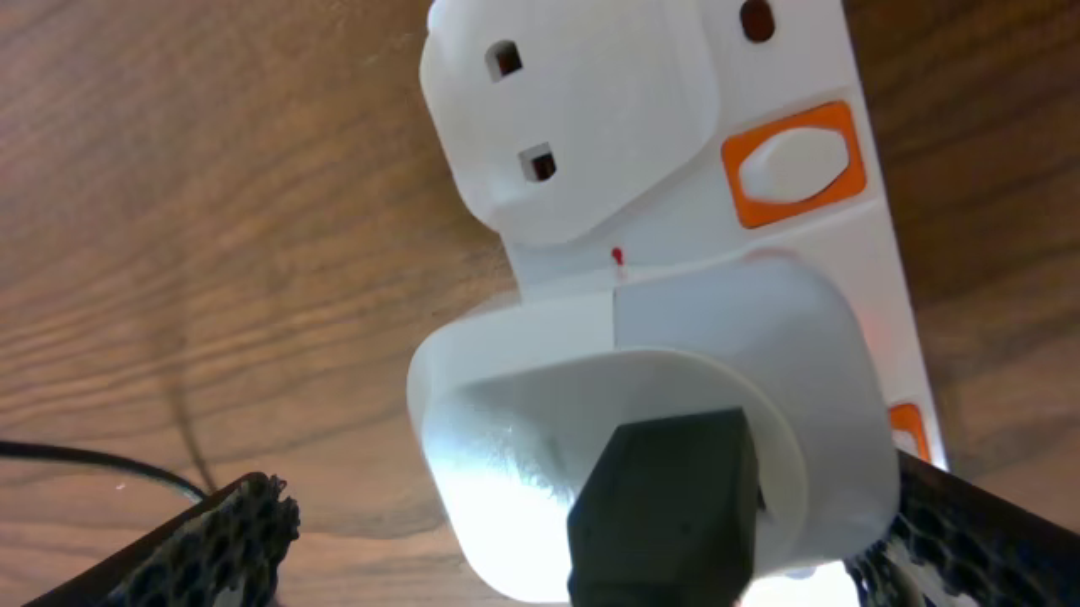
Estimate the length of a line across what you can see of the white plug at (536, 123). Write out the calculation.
True size ≈ 4.8 cm
Edge pixels: (434, 123), (716, 123)
Apparent size = 716 - 434 = 282 px
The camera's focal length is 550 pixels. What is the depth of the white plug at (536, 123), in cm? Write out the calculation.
Depth = focal length × true size / apparent size = 550 × 4.8 / 282 = 9.4 cm
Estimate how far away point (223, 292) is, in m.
0.168
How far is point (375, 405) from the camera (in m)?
0.162
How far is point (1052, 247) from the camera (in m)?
0.101
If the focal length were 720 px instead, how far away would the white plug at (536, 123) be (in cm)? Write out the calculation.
Depth = focal length × true size / apparent size = 720 × 4.8 / 282 = 12.3 cm
